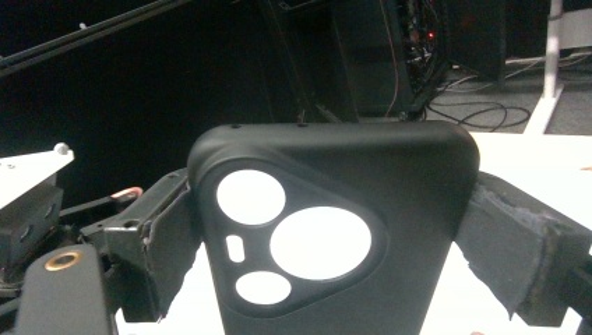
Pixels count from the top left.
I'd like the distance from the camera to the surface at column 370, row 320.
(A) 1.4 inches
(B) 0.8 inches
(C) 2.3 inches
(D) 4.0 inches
(D) 4.0 inches
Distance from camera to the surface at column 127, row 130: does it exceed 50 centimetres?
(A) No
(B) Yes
(B) Yes
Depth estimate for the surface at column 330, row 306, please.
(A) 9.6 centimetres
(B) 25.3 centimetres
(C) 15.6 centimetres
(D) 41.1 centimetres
(A) 9.6 centimetres
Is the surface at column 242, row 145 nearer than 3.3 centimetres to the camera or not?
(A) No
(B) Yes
(A) No
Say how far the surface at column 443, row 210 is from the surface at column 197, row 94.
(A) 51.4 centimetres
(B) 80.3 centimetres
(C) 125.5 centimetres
(C) 125.5 centimetres
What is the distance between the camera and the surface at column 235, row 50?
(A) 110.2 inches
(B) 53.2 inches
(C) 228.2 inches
(B) 53.2 inches
